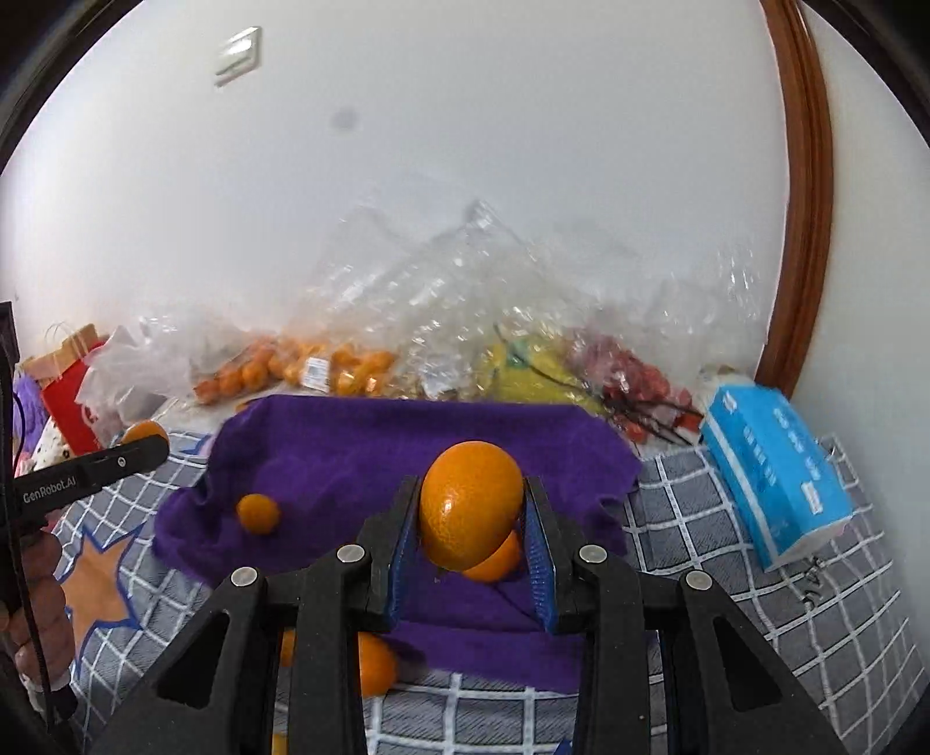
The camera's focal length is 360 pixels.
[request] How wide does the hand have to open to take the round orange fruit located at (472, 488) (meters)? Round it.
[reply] Roughly 0.03 m.
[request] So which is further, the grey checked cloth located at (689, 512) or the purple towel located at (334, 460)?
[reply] The purple towel.
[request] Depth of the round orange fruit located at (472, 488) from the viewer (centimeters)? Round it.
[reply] Roughly 10 cm.
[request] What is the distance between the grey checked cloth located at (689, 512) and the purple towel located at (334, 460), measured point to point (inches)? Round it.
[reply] Roughly 12 in.
